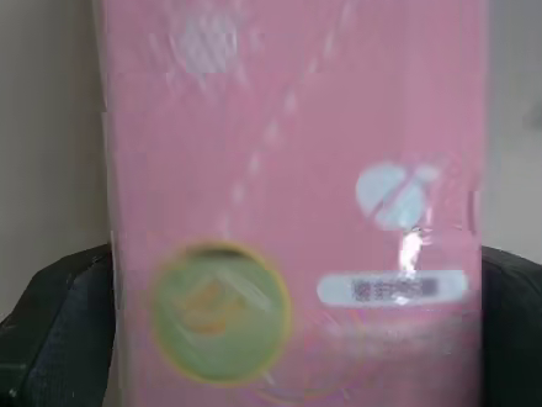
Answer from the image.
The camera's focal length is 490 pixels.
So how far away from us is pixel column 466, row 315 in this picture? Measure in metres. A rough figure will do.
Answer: 0.08 metres
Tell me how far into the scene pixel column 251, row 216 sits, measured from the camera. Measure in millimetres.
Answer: 74 millimetres
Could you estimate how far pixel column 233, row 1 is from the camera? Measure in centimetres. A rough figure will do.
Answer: 7 centimetres
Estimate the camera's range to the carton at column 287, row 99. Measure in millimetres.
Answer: 73 millimetres
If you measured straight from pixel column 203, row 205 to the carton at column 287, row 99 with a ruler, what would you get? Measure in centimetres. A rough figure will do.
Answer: 2 centimetres
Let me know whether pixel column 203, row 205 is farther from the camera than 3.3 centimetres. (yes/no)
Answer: Yes
